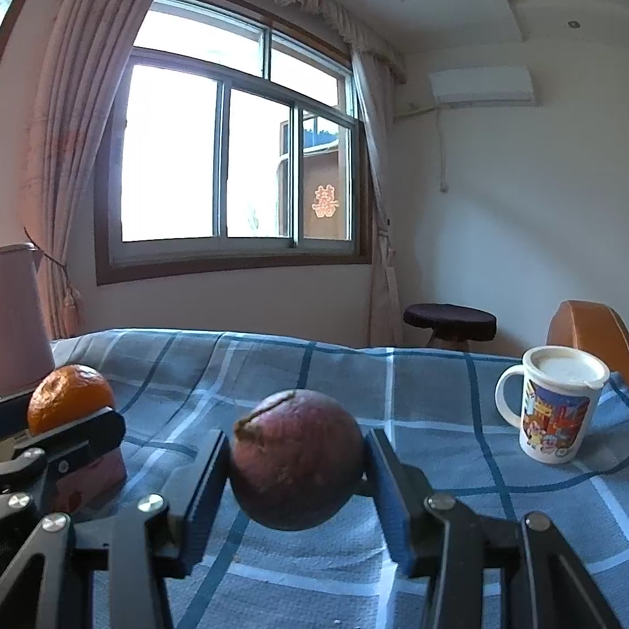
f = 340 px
Operator: Hey, which is nearer the camera, the round purple-brown fruit seen at (297, 459) or the white printed mug seen at (556, 407)? Use a full sentence.
Robot: Comparing the round purple-brown fruit seen at (297, 459) with the white printed mug seen at (556, 407), the nearer to the camera is the round purple-brown fruit.
Operator: What's the grasp width for the round purple-brown fruit seen at (297, 459) in millimeters? A rough figure will do. Use a full sentence.
Robot: Edge to edge, the round purple-brown fruit seen at (297, 459) spans 43mm.
